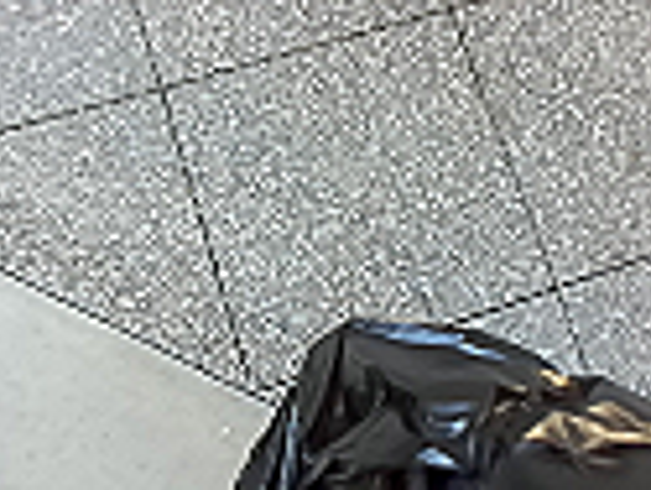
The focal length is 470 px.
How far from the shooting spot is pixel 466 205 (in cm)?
86.1

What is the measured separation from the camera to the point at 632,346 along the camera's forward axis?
0.819 metres

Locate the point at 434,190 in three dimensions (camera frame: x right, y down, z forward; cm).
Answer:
(20.4, -10.2, 86.7)

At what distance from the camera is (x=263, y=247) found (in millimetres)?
859

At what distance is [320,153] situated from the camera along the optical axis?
882 millimetres

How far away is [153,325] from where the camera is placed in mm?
844

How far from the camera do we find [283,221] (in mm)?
865

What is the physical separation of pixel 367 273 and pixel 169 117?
0.466 m

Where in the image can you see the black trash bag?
(377, 403)

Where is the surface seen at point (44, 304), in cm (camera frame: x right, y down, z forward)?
(-48.0, 10.3, 85.5)

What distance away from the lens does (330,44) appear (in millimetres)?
915

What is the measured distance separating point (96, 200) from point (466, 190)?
670mm

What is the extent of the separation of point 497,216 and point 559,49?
0.366 meters

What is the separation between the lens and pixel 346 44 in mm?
914

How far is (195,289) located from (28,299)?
0.923 ft
